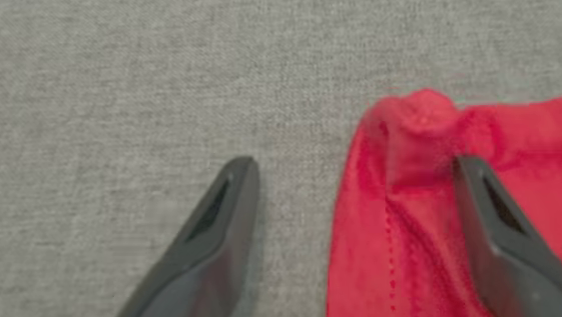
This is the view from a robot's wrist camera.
Q1. Is the spot at pixel x=195, y=232 located more distant from the camera compared to the spot at pixel x=48, y=82?
[A] Yes
[B] No
A1. B

Q2. Depth of the spot at pixel x=483, y=215 from the viewer?
[A] 8.1cm
[B] 16.7cm
A2. A

Q3. Between the spot at pixel x=28, y=74 and the spot at pixel x=461, y=128, which is at greater depth?
[A] the spot at pixel x=461, y=128
[B] the spot at pixel x=28, y=74
A3. B

Q4. Depth of the spot at pixel x=262, y=142 from the viewer?
[A] 11.6cm
[B] 17.0cm
A4. A

Q5. how far apart the spot at pixel x=461, y=128 and the spot at pixel x=48, y=82
[A] 10.8cm
[B] 22.1cm
A5. A

Q6. How far away from the viewer does the spot at pixel x=7, y=120 sit?
[A] 55.4cm
[B] 27.3cm
[C] 13.5cm
A6. C

